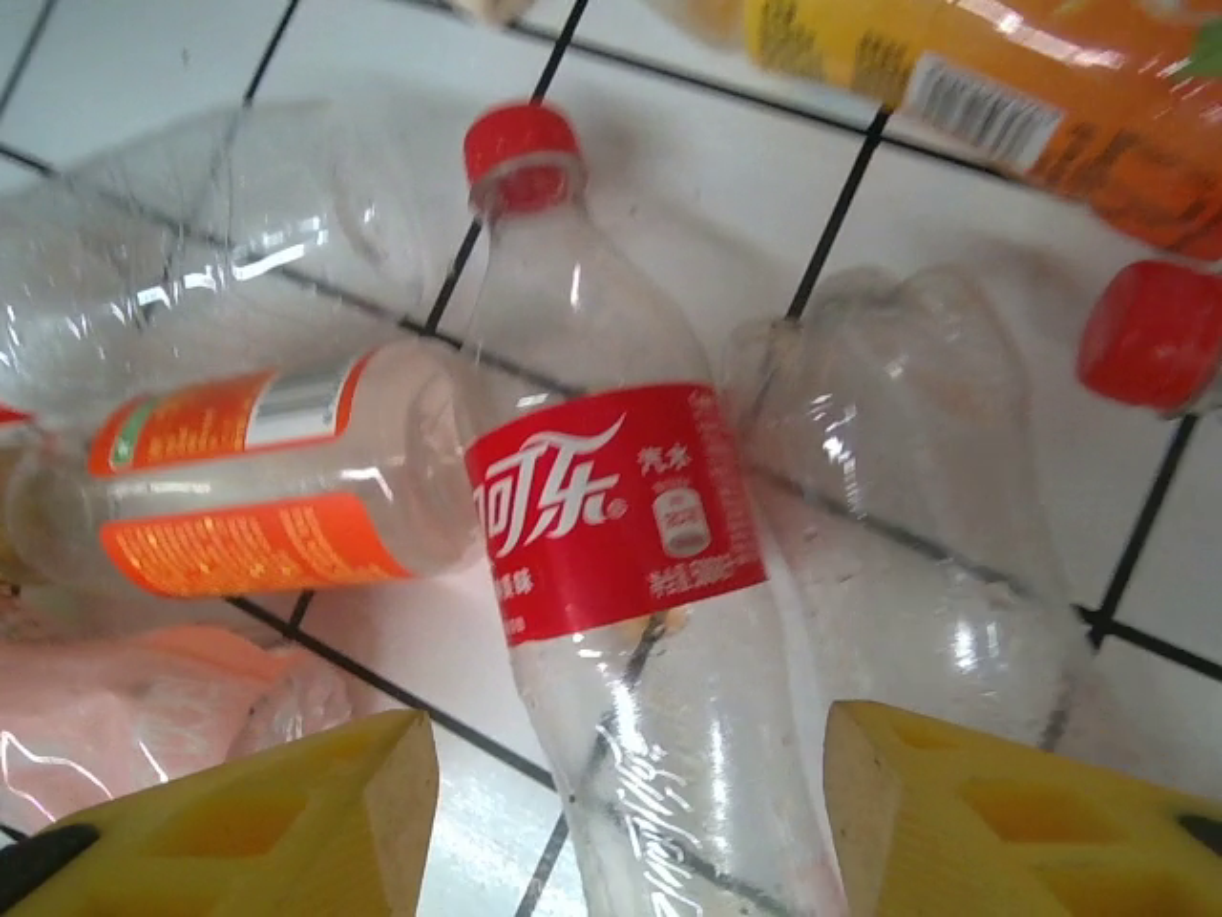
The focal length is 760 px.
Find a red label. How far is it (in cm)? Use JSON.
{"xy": [613, 507], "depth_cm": 15.0}
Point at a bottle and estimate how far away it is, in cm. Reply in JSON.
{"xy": [642, 625], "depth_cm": 15.0}
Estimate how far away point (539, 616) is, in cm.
15.4
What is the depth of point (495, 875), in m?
0.21
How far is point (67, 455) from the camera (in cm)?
21.2
